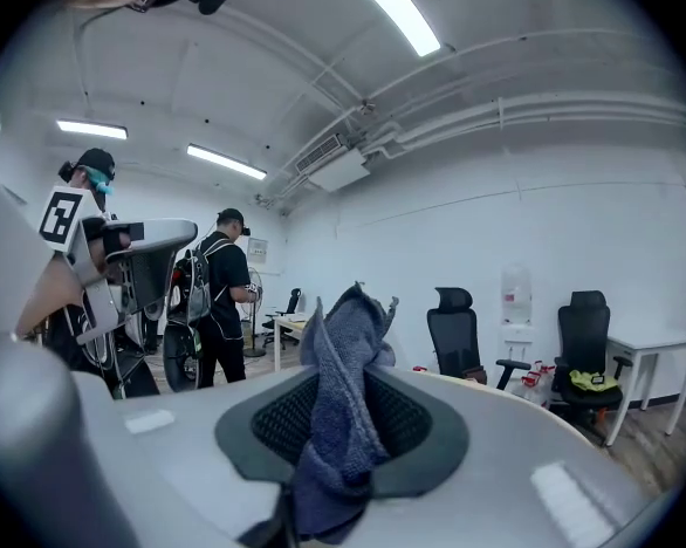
- farther from viewpoint the surface at [269, 349] vs the surface at [304, 139]: The surface at [269, 349].
- farther from viewpoint the surface at [453, 268] vs the surface at [402, 156]: The surface at [402, 156].
- farther from viewpoint the surface at [260, 232] vs the surface at [378, 289]: The surface at [260, 232].
- the surface at [286, 200] z distance from camera: 3.83 m.
